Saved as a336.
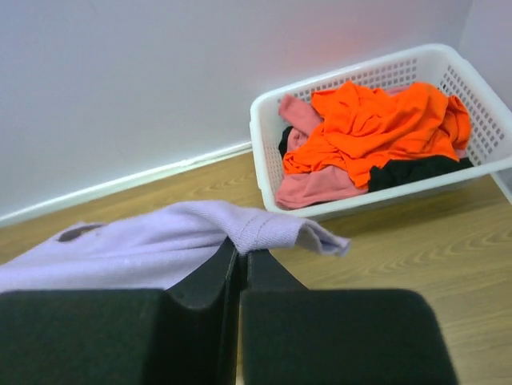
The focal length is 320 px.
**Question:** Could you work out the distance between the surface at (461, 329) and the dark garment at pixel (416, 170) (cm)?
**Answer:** That's roughly 20.9 centimeters.

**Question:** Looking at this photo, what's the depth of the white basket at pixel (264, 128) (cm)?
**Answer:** Maybe 55.0 centimeters.

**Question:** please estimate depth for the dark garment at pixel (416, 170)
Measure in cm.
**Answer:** About 42.5 centimeters.

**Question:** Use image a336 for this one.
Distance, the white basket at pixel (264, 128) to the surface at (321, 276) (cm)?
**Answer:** Somewhere around 26.4 centimeters.

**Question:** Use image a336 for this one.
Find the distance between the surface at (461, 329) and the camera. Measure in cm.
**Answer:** 39.1 centimeters, roughly.

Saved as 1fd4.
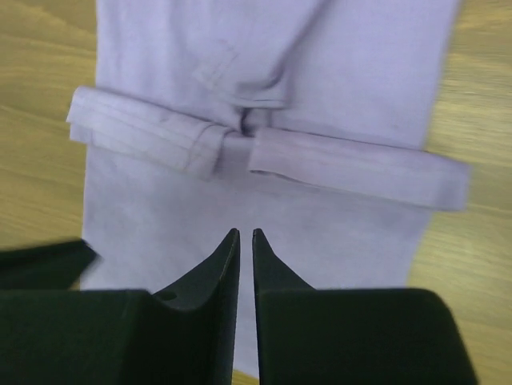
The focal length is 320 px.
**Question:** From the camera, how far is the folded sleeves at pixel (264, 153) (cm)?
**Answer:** I'd estimate 18.9 centimeters.

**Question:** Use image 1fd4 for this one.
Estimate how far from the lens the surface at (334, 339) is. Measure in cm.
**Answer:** The surface at (334, 339) sits about 3.1 centimeters away.

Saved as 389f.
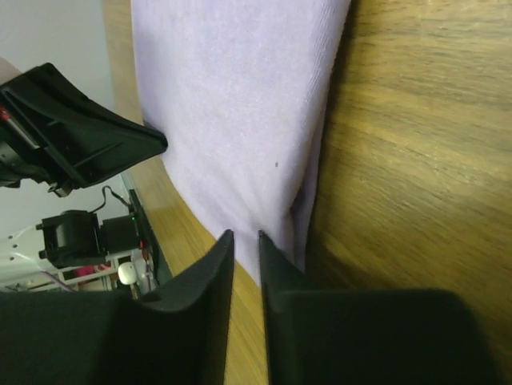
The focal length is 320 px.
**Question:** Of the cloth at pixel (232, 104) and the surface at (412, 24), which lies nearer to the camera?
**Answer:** The surface at (412, 24) is the nearer one.

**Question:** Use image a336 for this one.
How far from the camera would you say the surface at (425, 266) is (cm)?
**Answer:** Estimated at 44.2 centimeters.

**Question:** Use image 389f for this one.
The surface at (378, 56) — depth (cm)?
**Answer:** 8.3 centimeters or so.

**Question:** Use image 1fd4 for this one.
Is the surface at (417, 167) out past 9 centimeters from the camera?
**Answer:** Yes

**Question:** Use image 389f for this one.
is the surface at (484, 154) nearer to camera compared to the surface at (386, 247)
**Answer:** Yes

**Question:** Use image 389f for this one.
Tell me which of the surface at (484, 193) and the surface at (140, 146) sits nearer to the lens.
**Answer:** The surface at (484, 193), by the look of it.

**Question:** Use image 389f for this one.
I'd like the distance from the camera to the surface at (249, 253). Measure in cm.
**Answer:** About 16.4 centimeters.

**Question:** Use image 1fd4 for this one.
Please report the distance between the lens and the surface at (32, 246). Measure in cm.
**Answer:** I'd estimate 16.1 centimeters.

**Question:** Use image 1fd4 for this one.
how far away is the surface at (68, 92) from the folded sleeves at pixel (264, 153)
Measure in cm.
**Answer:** Looks like 17.4 centimeters.

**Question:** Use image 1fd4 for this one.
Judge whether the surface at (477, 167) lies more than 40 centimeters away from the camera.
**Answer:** No

